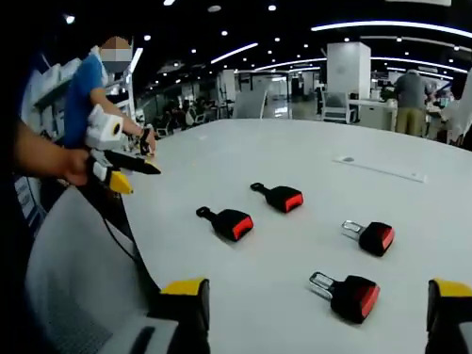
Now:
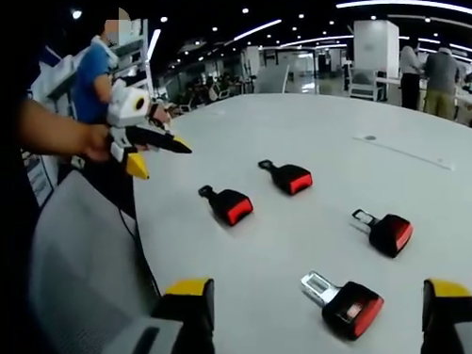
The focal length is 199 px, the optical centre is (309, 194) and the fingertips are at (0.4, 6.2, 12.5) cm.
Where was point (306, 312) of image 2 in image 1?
[315, 305]
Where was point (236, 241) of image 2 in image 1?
[241, 254]
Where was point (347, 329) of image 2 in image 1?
[352, 315]
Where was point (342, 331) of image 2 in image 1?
[348, 317]
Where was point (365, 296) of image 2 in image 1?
[364, 285]
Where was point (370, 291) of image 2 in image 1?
[368, 280]
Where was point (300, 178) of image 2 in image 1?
[292, 197]
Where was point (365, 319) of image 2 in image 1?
[366, 305]
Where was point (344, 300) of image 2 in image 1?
[347, 291]
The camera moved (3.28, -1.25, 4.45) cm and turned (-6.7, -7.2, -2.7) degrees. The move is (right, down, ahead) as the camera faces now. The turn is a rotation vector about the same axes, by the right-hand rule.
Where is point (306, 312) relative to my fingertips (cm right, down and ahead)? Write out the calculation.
In image 1: (315, 305)
Lens distortion: noticeable, but triangulation still works here
Corrected for the turn = (315, 305) rotated by (6.7, 7.2, 2.7) degrees = (335, 278)
Shift in y = 278 - 312 = -34 px
Pixels from centre = 278 - 194 = 84 px
Depth = (focal length × move down - pixels from centre × move ahead) / shift = (199 × (-1.25) - 84 × 4.45) / (-34) = (-248.75 - 373.8) / (-34) = -622.55 / (-34) = 18.3 cm
Right of the camera ≈ -0.3 cm
Down from the camera ≈ 12.3 cm
From the fingertips = (right, down, depth) - fingertips = (-0.3, 12.3, 18.3) - (0.4, 6.2, 12.5) = (-0.7, 6.1, 5.8) cm
Between the fingers? no
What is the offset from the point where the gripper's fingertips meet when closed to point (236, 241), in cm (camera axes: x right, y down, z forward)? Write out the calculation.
In image 1: (241, 254)
Lens distortion: small
Corrected for the turn = (241, 254) rotated by (6.7, 7.2, 2.7) degrees = (267, 225)
Shift in x = 267 - 236 = 31 px
Pixels from centre = 267 - 309 = -42 px
Depth = (focal length × move right - pixels from centre × move ahead) / shift = (199 × 3.28 - (-42) × 4.45) / 31 = (652.72 - (-186.9)) / 31 = 839.62 / 31 = 27.1 cm
Right of the camera ≈ -10.5 cm
Down from the camera ≈ 6.8 cm
From the fingertips = (right, down, depth) - fingertips = (-10.5, 6.8, 27.1) - (0.4, 6.2, 12.5) = (-10.9, 0.6, 14.6) cm
Between the fingers? no
